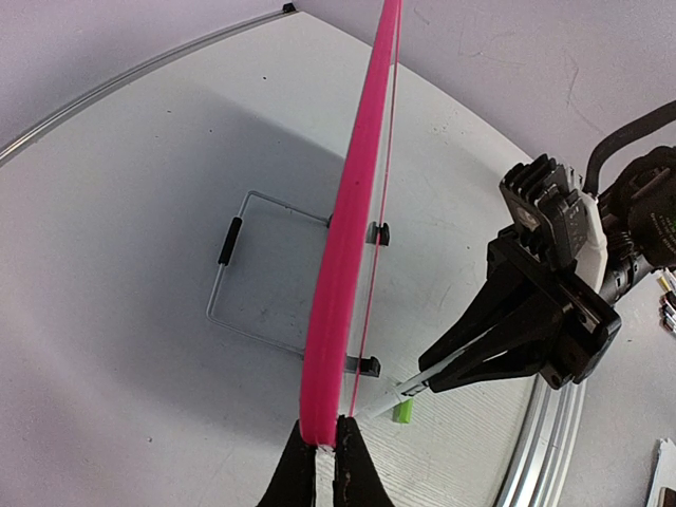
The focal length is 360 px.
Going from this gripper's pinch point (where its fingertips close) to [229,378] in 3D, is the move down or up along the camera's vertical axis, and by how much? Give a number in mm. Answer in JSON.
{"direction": "down", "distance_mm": 65}

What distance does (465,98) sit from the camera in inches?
27.26

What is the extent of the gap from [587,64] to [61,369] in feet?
2.92

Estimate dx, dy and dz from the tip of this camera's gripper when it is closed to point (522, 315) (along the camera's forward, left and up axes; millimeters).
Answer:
(82, -106, 14)

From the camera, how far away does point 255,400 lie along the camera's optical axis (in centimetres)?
29.5

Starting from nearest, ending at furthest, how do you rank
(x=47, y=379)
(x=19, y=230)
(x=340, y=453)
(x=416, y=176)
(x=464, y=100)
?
(x=340, y=453) → (x=47, y=379) → (x=19, y=230) → (x=416, y=176) → (x=464, y=100)

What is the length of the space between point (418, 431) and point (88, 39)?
0.65m

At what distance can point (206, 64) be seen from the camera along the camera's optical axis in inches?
20.14

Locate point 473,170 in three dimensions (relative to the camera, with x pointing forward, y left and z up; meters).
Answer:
(0.560, -0.242, 0.128)

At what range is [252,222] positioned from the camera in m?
0.39

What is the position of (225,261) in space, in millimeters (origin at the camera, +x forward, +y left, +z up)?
(348, 103, -14)

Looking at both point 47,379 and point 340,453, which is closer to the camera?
point 340,453

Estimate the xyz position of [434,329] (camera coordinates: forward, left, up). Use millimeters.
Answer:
(385, -118, -92)

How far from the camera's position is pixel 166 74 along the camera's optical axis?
1.559ft

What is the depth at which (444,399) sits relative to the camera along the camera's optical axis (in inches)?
13.52

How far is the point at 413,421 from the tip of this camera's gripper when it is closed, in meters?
0.27

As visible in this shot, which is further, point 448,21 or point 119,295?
point 448,21

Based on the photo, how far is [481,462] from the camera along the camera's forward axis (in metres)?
0.32

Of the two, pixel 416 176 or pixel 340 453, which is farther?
pixel 416 176

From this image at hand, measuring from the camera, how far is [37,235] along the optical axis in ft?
0.98

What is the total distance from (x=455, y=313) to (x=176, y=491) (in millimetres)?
349

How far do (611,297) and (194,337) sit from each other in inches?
13.12

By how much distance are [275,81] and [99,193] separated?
32.5 cm

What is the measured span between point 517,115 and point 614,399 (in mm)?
572

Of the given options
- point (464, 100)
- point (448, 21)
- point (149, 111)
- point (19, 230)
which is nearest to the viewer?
point (19, 230)

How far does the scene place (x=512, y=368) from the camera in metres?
0.20

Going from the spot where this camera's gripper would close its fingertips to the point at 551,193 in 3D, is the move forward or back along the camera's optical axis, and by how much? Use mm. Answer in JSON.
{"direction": "forward", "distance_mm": 33}
